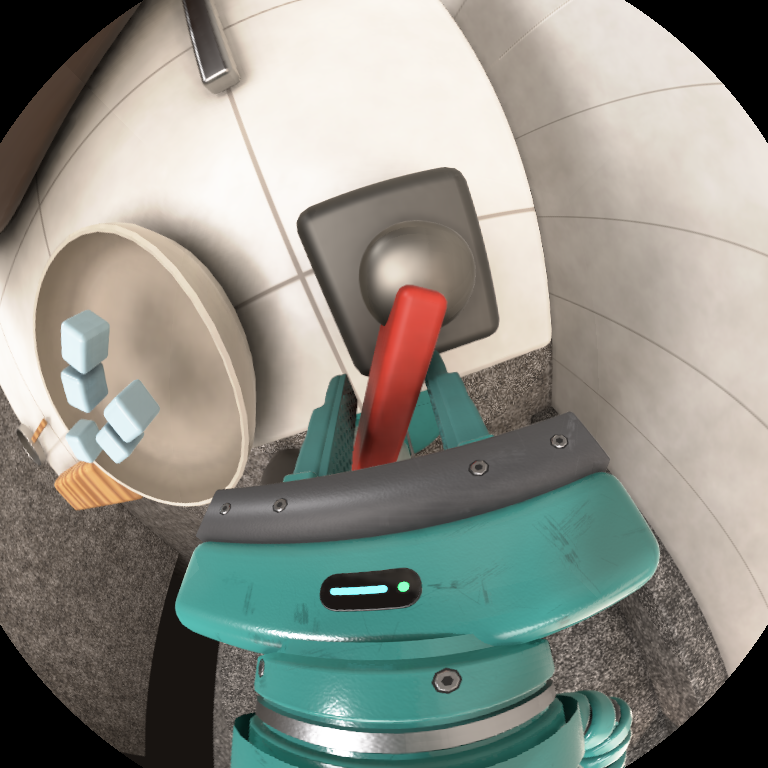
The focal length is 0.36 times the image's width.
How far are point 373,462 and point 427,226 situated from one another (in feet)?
0.36

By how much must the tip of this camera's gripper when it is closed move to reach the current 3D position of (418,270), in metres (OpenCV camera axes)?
(0.011, -0.040, -0.055)

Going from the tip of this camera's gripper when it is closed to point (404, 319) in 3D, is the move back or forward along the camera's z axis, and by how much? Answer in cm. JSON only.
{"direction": "back", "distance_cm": 5.3}

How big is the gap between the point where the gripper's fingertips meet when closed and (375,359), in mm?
25

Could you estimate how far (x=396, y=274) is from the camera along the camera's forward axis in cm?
9.9

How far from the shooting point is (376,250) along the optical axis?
3.86 inches

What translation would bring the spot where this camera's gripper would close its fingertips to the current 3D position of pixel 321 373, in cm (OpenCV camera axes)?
(-6.0, -0.6, 9.7)

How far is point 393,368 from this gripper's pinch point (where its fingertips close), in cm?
4.4

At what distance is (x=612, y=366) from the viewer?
2.366ft

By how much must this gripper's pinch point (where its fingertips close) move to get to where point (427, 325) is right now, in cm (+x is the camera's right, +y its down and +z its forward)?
(1.5, -1.9, -5.1)

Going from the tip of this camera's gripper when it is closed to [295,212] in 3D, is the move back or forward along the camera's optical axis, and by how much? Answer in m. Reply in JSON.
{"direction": "forward", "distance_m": 0.025}

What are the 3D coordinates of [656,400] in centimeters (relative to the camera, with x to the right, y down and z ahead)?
(82.5, 5.0, 53.1)

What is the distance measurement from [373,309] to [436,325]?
1.08 inches

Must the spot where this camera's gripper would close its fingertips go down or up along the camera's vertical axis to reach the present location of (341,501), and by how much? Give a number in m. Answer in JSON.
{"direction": "down", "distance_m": 0.031}

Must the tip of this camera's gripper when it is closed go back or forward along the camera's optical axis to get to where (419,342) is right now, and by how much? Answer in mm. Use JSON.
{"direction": "back", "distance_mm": 48}

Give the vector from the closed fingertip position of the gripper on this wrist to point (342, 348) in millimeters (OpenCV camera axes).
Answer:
(-39, -28, 87)

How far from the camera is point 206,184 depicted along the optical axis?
0.15m

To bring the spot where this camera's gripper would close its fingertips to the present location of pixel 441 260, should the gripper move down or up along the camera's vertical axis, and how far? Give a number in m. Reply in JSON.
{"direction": "up", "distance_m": 0.044}

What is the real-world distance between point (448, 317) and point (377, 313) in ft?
0.10

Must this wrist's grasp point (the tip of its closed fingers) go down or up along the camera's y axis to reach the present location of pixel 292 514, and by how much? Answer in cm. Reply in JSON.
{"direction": "down", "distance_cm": 3.6}
